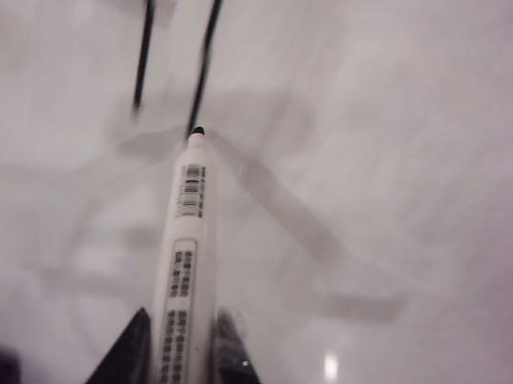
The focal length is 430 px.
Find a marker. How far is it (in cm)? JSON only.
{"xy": [185, 285], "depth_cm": 9.8}
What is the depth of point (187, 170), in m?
0.133
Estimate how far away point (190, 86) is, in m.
0.164
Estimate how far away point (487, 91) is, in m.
0.150
